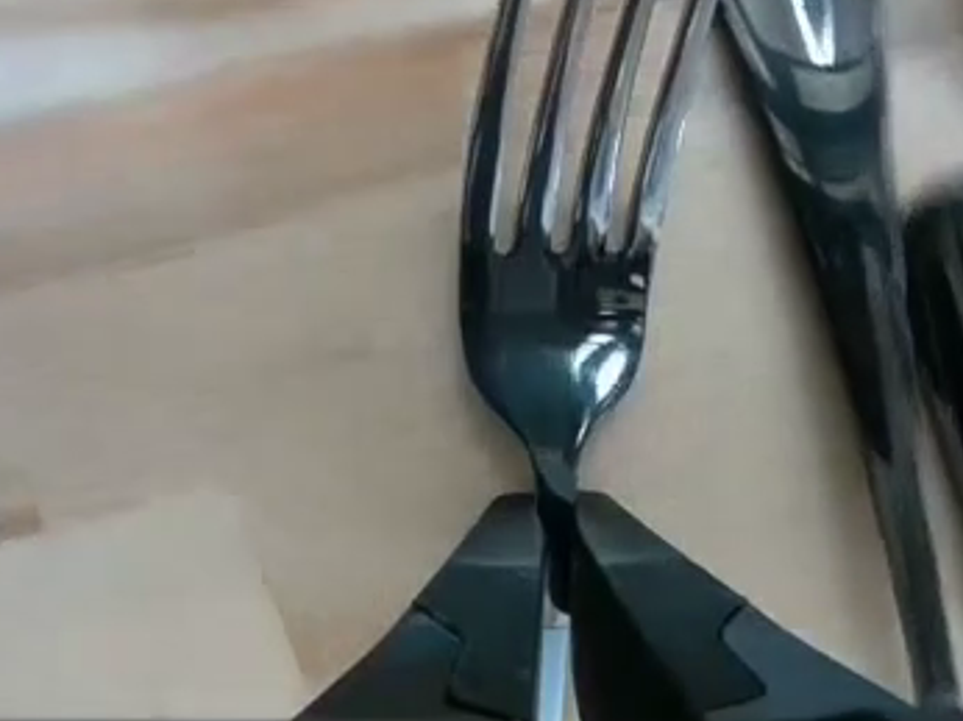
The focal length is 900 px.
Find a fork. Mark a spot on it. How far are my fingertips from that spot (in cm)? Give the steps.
Where the fingertips would meet: at (551, 537), depth ≈ 11.0 cm
Fork: at (552, 288), depth ≈ 9.6 cm
Ahead = object depth − fingertip depth = 9.6 − 11.0 = -1.4 cm
Right of the fingertips ≈ -0.1 cm
Down from the fingertips ≈ -2.9 cm
Total distance = √(ahead² + right² + down²) = √((-1.4)² + (-0.1)² + (-2.9)²) = 3.2 cm
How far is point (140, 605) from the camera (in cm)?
10.5
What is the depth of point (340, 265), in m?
0.094
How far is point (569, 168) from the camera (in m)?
0.093
